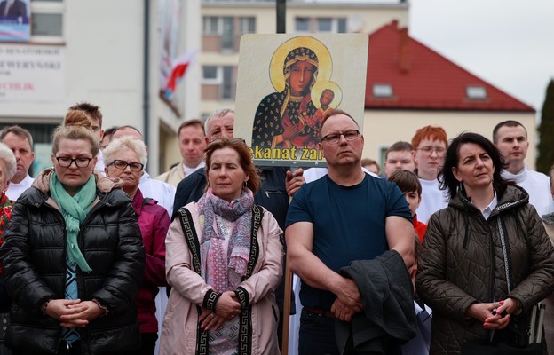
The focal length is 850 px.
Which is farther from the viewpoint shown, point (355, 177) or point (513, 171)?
point (513, 171)

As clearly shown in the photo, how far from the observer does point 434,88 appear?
37.4 m

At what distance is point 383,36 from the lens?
131 feet

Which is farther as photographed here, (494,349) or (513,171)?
(513,171)

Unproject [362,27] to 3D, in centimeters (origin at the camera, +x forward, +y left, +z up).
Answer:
(4716, -476, 836)

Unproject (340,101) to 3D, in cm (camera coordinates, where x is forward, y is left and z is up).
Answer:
(600, -45, 54)

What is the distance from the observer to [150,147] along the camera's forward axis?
17.3 metres

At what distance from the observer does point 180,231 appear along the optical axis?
541cm

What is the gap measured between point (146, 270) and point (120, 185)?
0.61 meters

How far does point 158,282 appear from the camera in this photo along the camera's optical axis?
18.8 feet

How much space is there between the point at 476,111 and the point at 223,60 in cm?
1588

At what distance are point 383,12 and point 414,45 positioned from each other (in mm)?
7442

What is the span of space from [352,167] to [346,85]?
884 mm

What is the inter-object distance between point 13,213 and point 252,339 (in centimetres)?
166

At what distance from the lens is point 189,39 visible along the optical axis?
80.9 ft

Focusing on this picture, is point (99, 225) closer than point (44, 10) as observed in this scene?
Yes

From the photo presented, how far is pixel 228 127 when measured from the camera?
659 centimetres

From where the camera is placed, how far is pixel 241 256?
5.27 meters

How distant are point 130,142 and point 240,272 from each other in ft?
5.11

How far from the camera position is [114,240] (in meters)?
5.26

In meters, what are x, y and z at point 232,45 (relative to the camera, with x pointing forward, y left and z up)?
(46.75, 2.47, 7.26)

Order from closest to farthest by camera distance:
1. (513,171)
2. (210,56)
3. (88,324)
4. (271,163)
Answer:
(88,324) → (271,163) → (513,171) → (210,56)

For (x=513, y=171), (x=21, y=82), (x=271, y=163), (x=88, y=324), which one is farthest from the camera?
(x=21, y=82)
